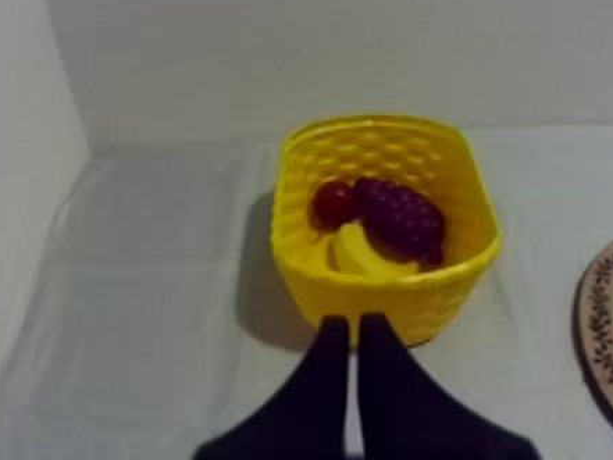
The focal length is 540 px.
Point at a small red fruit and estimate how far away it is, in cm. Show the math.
Position in the image: (335, 206)
Edges: (326, 182), (341, 222)
Size in pixels = sqrt((341 - 326)**2 + (222 - 182)**2) = 43 px
Physical size ~ 4.9 cm
Distance from the camera = focal length * physical size / size in pixels = 540 * 4.9 / 43 = 61.5 cm
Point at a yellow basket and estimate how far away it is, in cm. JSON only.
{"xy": [401, 149], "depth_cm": 59.5}
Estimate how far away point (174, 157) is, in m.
0.731
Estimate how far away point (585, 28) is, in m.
0.664
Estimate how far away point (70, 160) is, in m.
0.689
